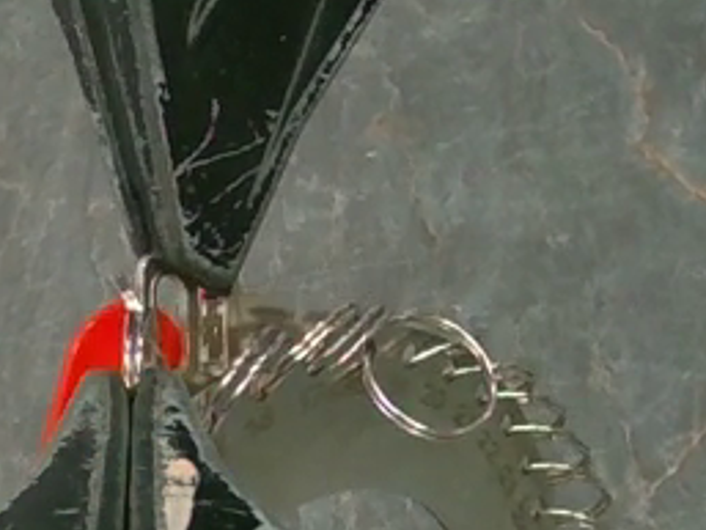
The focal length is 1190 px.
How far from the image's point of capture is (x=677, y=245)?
0.596 metres

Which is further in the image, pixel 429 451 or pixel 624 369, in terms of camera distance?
pixel 624 369

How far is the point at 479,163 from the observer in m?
0.675

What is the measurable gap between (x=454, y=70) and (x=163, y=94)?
57.2 centimetres

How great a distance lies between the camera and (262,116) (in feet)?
0.599

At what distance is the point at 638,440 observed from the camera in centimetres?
54.0

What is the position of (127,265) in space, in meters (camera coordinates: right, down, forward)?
(-0.141, 0.000, 0.726)

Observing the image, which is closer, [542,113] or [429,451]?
[429,451]

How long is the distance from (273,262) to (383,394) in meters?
0.497

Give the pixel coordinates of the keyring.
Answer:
[429,374]

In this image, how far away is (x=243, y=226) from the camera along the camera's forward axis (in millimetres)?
182

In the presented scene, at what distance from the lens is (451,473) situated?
197 mm

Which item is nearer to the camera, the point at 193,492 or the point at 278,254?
the point at 193,492

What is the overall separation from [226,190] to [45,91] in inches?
29.35

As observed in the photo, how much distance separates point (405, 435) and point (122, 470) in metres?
0.089

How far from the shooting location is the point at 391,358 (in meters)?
0.189

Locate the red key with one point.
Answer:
(86, 358)

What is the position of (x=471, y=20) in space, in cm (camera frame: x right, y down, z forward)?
(6.9, -15.1, 75.4)

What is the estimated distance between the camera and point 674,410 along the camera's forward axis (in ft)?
1.780
